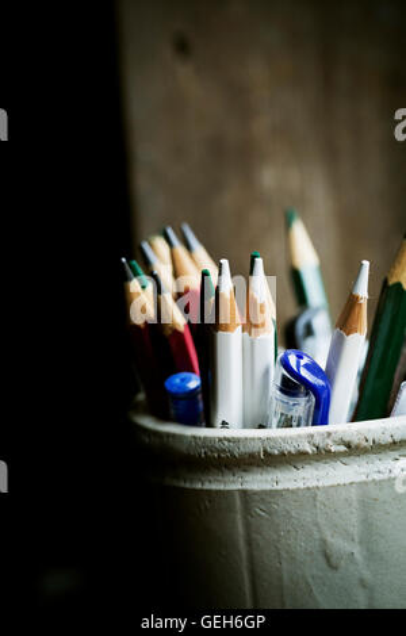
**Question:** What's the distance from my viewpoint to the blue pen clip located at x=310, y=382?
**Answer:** 19 cm

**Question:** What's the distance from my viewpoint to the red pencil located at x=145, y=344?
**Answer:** 21 cm

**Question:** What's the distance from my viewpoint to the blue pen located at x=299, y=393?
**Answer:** 20 cm

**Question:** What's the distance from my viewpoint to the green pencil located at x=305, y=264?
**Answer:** 25 cm

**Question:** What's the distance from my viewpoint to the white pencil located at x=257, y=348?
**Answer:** 20 cm

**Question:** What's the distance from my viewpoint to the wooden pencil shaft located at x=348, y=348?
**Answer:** 20 cm

